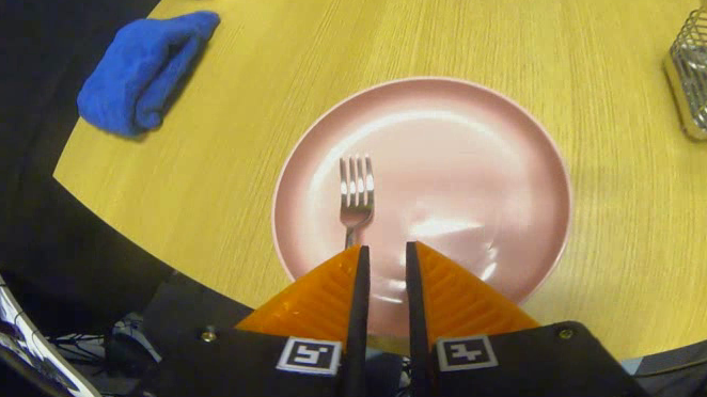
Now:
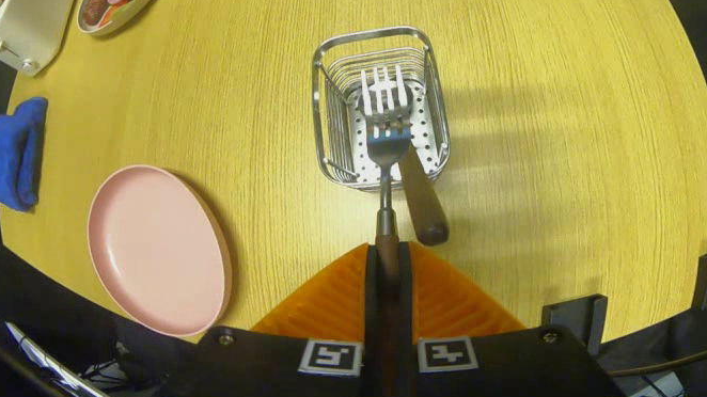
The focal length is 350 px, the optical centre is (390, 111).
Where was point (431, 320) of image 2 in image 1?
on the gripper
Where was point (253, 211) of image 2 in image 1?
[579, 152]
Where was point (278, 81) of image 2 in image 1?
[589, 35]
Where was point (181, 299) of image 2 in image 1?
hidden
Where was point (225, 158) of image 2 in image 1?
[540, 94]
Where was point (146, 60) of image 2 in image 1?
out of view
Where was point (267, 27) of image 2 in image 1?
out of view
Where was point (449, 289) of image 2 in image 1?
on the gripper
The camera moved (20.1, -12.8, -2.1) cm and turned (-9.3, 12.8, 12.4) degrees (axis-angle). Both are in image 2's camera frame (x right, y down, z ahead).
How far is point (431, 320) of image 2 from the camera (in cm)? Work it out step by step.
Match in image 1: it moves with the camera, so can't triangulate
Depth by eye ≈ 8.3 cm
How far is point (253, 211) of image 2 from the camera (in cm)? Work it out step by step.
Match in image 1: (579, 152)
Lens distortion: too large to triangulate
Depth by eye ≈ 27.4 cm
